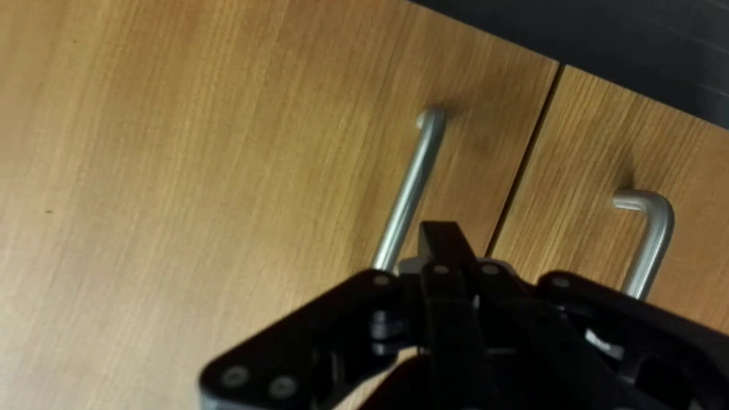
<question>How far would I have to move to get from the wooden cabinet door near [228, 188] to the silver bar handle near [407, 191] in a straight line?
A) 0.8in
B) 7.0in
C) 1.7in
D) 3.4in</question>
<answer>D</answer>
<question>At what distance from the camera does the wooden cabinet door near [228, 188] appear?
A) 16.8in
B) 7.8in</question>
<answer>B</answer>
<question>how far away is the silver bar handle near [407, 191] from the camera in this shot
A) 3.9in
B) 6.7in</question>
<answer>B</answer>
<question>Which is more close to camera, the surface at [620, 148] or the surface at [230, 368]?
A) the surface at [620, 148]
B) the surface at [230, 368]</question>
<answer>B</answer>
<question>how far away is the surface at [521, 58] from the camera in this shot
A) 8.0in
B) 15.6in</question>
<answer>A</answer>
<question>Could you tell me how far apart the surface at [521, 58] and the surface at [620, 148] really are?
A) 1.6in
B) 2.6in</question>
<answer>B</answer>
